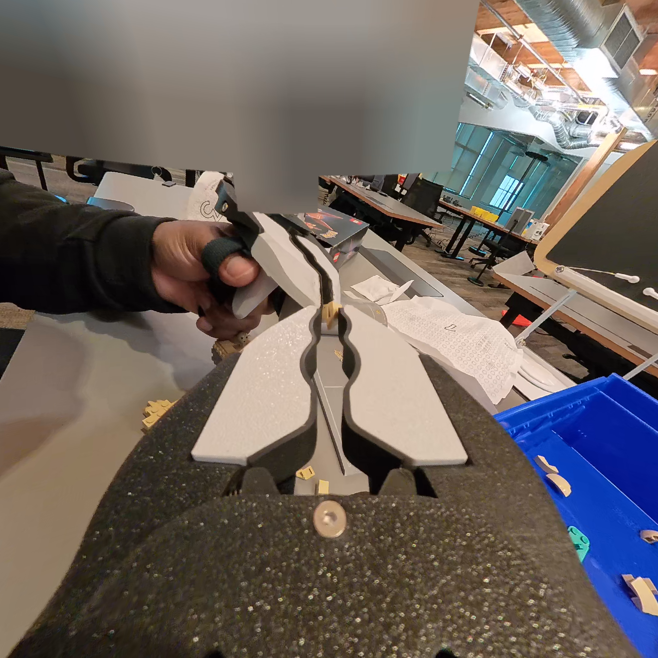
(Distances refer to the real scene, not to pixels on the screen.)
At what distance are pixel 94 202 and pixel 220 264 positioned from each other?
20.63 inches

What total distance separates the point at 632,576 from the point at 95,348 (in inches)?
20.02

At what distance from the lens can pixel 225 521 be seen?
0.049m

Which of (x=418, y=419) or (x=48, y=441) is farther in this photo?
(x=48, y=441)

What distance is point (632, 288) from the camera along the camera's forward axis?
0.406 metres

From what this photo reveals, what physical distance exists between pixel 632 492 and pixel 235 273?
47.0 centimetres

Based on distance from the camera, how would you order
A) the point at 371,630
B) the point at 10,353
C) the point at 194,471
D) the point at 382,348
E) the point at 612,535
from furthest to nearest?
the point at 10,353
the point at 612,535
the point at 382,348
the point at 194,471
the point at 371,630

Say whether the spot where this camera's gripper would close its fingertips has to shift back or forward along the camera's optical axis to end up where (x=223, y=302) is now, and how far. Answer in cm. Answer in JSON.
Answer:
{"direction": "forward", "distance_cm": 7.3}

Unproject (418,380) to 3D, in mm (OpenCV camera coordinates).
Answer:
(28, 16, 86)

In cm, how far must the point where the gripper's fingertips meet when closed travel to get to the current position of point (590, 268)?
53.1

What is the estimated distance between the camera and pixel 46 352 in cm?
24.3

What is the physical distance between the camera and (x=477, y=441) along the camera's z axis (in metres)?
0.068

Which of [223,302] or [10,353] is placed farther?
[10,353]

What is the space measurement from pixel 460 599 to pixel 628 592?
0.337m

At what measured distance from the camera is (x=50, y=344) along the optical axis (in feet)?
0.820

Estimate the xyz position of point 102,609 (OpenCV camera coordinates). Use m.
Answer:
(-0.032, 0.040, 0.040)

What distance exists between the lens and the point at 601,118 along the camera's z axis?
4.781m

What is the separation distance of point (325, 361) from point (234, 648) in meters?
0.302

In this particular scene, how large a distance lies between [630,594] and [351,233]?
58.8 centimetres

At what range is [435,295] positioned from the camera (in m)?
0.657

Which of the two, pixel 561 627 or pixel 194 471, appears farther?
pixel 194 471

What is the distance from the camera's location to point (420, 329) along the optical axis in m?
0.436

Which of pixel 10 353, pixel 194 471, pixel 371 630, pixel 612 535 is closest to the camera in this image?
pixel 371 630

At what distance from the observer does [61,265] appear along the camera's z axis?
9.50 inches

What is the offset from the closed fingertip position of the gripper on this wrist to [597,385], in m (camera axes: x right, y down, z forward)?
(0.284, 0.069, 0.149)

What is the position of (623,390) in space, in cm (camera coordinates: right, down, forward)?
(33.5, 7.0, 31.4)

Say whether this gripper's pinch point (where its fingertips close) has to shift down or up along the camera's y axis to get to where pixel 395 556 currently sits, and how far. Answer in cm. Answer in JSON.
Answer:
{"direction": "down", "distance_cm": 4.7}
